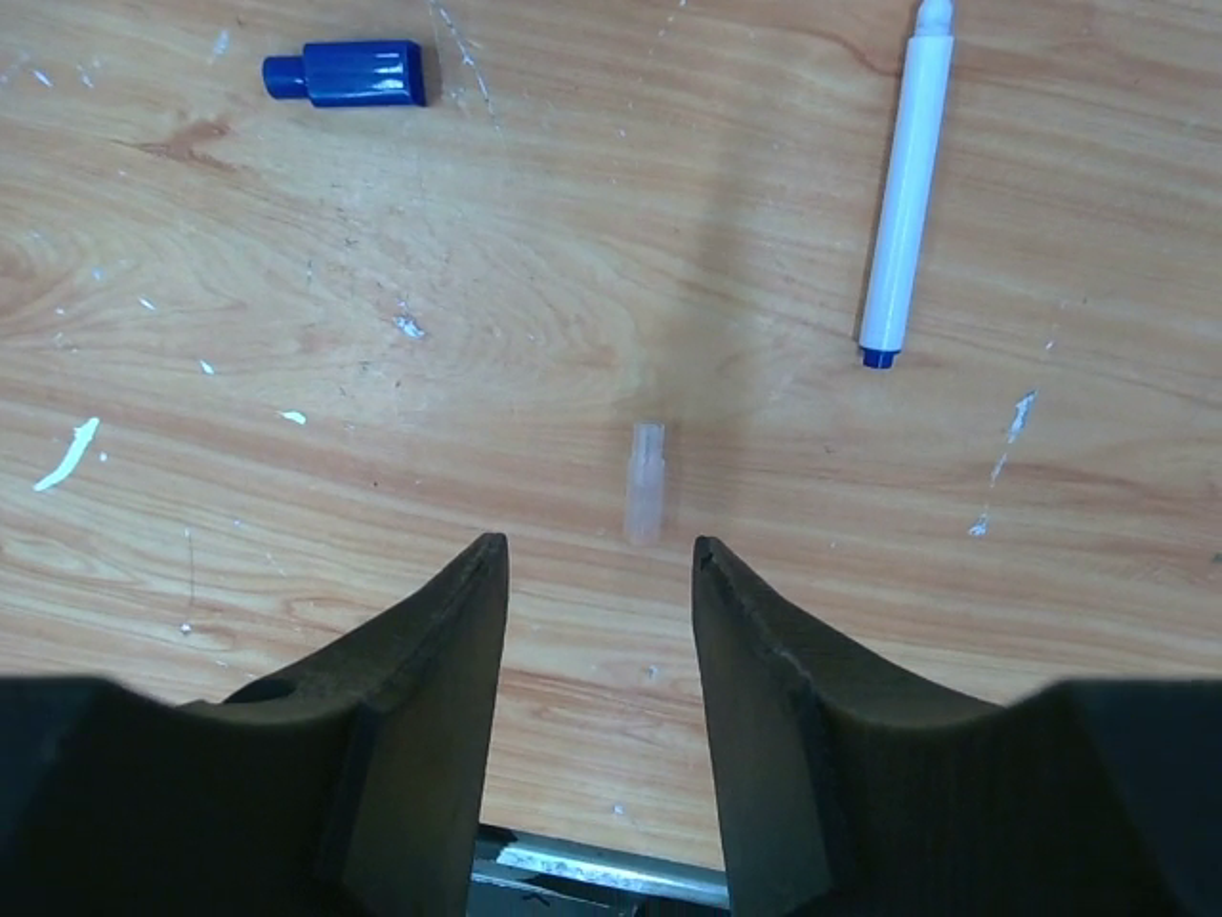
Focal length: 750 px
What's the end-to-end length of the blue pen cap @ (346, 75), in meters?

0.035 meters

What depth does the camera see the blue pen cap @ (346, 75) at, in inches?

6.2 inches

